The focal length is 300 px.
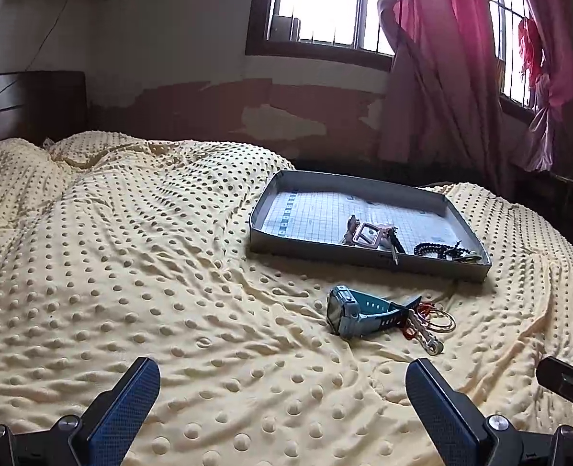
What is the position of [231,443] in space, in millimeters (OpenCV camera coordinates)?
(-32, 119, 136)

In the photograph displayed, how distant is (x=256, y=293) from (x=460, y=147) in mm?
1240

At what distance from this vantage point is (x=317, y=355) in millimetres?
224

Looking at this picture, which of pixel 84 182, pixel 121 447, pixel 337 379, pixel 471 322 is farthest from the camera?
pixel 84 182

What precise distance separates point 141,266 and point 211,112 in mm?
1175

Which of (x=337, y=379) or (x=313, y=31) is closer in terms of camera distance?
(x=337, y=379)

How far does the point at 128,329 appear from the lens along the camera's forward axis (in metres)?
0.190

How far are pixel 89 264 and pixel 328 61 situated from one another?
125.2 cm

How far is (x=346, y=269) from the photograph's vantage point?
0.364 metres

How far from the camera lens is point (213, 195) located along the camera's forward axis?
1.562ft

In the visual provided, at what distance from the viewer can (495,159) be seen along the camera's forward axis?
103.8 centimetres

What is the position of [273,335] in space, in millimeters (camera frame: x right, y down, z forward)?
(-11, 85, 238)

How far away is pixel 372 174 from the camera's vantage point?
1291mm

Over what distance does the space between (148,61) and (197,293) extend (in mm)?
1419

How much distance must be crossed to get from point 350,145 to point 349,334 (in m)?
1.147

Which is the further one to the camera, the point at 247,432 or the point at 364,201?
the point at 364,201

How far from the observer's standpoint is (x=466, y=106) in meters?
1.021

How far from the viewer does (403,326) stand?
270mm

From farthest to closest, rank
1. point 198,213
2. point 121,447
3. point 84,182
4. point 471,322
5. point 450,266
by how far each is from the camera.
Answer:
point 84,182
point 198,213
point 450,266
point 471,322
point 121,447

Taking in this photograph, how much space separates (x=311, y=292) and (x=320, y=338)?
0.081 metres

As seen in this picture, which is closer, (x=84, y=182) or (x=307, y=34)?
(x=84, y=182)

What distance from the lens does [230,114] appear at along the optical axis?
126.1 cm

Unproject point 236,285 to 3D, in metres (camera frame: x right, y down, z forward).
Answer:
(-0.053, 0.055, 0.305)
